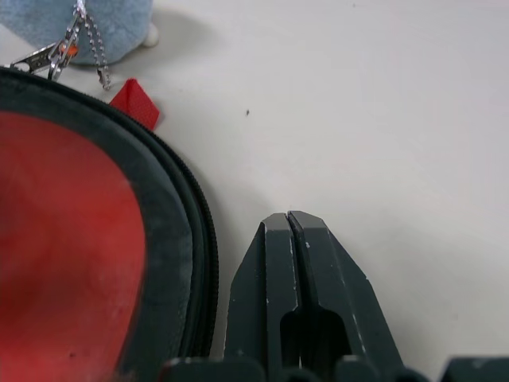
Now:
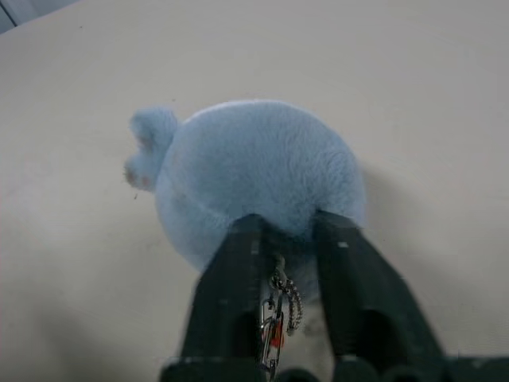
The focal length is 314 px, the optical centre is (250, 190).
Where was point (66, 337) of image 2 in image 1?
out of view
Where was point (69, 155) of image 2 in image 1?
out of view
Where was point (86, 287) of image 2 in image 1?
out of view
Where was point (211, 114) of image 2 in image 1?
out of view
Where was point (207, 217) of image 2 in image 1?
out of view
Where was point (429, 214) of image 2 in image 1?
[220, 47]
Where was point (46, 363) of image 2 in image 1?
out of view
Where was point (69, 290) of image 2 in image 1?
out of view
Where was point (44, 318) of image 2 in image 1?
out of view
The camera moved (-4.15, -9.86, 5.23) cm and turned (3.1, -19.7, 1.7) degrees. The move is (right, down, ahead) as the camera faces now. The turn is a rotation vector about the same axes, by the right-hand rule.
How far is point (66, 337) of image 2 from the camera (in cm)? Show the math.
Same point in image 1: out of view, so can't triangulate
Estimated depth ≈ 15.0 cm
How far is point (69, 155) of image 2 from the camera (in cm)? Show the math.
Same point in image 1: out of view, so can't triangulate
Estimated depth ≈ 24.2 cm
